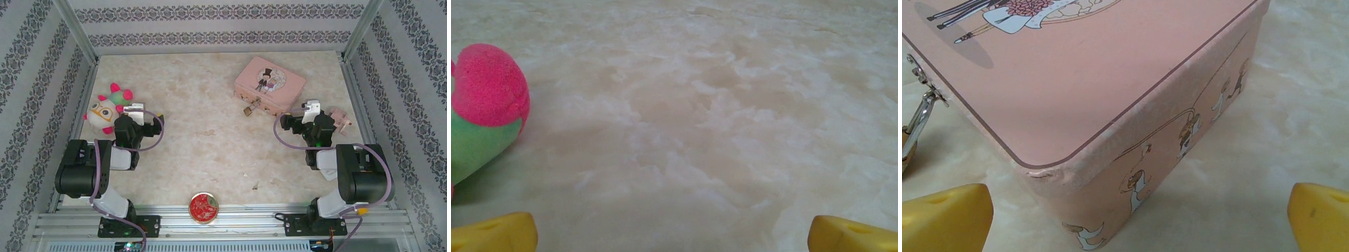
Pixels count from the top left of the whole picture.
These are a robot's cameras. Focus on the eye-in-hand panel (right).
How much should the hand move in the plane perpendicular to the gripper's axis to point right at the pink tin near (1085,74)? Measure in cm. left 2.5 cm / up 1.6 cm
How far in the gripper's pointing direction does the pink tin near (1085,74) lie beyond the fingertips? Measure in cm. 5.8 cm
